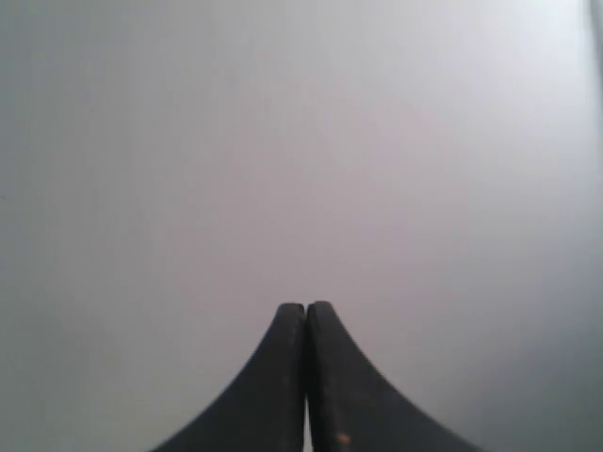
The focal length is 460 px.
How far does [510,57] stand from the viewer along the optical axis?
1.640 ft

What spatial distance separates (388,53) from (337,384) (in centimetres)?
45.6

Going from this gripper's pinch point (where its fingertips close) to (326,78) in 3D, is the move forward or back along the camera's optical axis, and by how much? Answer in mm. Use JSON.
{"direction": "forward", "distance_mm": 351}

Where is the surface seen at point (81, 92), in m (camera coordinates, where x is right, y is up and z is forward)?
(-0.205, 0.108, 0.439)

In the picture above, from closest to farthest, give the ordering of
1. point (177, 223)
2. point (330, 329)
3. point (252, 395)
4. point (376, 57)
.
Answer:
point (252, 395), point (330, 329), point (177, 223), point (376, 57)

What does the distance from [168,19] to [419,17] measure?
259 mm

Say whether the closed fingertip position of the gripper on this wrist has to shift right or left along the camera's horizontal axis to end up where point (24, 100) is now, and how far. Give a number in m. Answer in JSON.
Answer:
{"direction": "left", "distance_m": 0.255}

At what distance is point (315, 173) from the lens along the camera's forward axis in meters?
0.45

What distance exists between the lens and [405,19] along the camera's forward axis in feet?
1.62

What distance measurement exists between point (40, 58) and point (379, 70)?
1.075 feet

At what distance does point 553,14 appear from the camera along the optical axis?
1.689ft

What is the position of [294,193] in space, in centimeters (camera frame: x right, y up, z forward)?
(-0.5, 1.4, 44.8)

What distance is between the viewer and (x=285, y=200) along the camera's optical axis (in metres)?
0.45

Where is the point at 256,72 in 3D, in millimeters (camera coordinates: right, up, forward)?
(-43, 135, 463)

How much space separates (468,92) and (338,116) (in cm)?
14.2

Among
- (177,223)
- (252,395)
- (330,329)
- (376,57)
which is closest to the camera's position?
(252,395)

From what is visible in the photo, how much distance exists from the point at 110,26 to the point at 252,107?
0.515ft

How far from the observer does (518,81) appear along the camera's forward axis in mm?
497

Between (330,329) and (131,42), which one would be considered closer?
(330,329)

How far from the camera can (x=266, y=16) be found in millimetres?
475

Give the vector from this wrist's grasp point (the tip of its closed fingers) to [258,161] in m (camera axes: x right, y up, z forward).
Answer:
(-0.042, 0.079, 0.329)

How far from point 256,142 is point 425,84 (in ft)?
0.61

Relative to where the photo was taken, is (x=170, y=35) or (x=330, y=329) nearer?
(x=330, y=329)

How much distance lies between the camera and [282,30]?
47.4 cm

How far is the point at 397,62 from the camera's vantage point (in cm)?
48.4

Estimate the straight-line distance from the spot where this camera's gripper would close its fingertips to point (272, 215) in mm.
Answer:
325

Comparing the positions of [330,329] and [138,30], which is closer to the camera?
[330,329]
